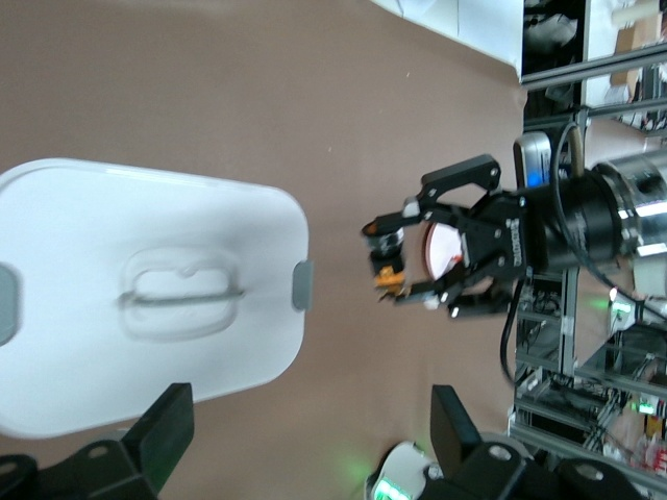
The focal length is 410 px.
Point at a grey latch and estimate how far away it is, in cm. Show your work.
Position in the image: (7, 276)
Opposite edges: (9, 269), (9, 339)
Span in the image = 339 − 269 = 70 px
Real span ≈ 5.5 cm
Depth = focal length × real span ÷ span in the image = 410 × 5.5 ÷ 70 = 32.2 cm
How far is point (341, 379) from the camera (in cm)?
79.5
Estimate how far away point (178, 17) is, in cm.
52.6
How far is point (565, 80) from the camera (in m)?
1.147
